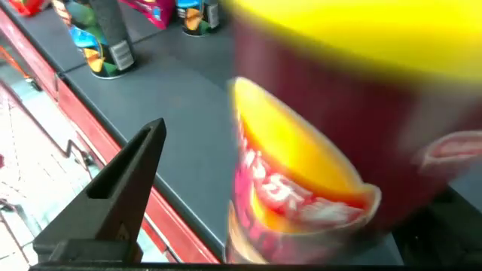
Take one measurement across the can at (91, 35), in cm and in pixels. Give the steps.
True span ≈ 6.4 cm
Endpoints: (75, 45), (121, 18)
Span in the image = sqrt((121 - 75)^2 + (45 - 18)^2) = 53 px
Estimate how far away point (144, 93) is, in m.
0.319
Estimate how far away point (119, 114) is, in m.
0.296
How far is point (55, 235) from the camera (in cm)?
6.5
